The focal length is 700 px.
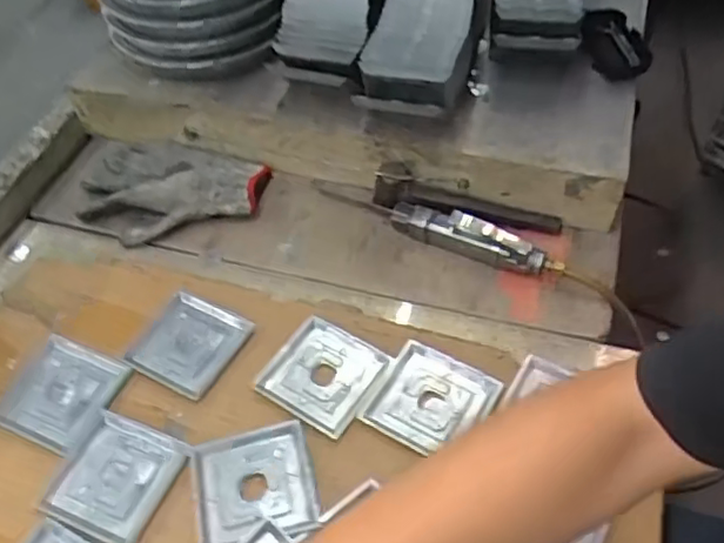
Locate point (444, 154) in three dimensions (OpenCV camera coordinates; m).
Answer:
(0.080, -0.113, 0.675)

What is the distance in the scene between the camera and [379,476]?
1.735 ft

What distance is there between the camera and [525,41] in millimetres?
690

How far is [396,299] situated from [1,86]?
608 millimetres

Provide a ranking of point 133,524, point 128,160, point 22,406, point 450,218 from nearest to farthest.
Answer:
point 133,524 → point 22,406 → point 450,218 → point 128,160

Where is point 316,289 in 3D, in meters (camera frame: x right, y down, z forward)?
(-0.043, 0.017, 0.660)

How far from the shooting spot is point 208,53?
76.4 centimetres

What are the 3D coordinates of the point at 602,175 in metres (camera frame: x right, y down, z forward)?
(0.219, -0.087, 0.636)

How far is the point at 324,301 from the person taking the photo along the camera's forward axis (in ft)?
2.124

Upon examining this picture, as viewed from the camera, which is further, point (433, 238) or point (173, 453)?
point (433, 238)

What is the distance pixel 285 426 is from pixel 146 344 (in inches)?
6.34

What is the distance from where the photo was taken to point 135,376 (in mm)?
604

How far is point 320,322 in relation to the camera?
62.8 cm

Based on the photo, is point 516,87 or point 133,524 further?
point 516,87

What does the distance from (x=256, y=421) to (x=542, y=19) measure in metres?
0.467

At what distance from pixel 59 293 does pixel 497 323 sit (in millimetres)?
419

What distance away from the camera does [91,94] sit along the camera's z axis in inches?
31.00

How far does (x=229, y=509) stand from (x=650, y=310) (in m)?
1.134

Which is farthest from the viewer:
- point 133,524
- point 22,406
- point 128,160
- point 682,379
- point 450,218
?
point 128,160

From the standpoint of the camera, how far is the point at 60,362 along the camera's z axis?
616 millimetres

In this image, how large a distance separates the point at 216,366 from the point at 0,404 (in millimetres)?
186

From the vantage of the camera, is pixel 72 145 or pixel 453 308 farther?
pixel 72 145

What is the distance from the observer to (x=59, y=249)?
28.33 inches
